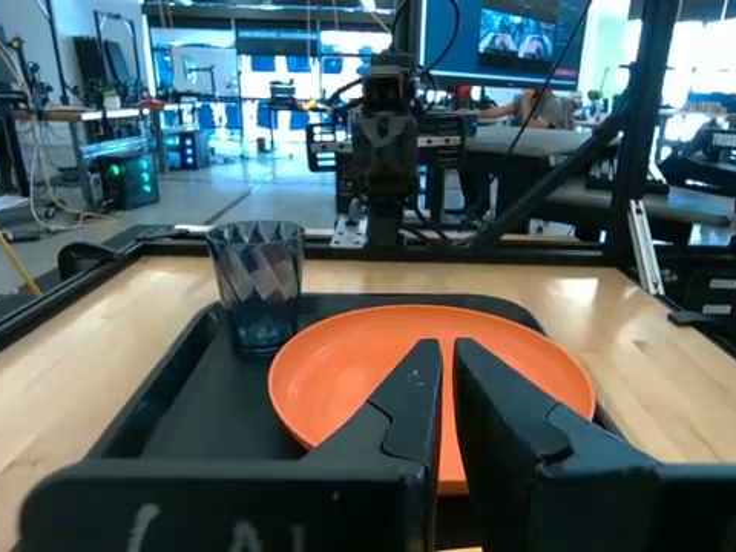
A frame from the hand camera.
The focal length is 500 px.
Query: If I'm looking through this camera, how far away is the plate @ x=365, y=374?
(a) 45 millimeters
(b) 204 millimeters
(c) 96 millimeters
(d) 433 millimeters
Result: d
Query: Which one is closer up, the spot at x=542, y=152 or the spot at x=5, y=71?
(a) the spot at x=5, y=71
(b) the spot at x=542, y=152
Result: b
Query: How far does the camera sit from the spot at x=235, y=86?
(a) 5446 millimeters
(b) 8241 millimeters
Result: a
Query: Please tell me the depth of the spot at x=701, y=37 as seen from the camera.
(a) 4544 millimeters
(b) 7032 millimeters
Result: a
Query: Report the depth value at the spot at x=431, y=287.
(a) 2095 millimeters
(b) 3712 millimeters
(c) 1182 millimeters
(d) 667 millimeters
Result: d
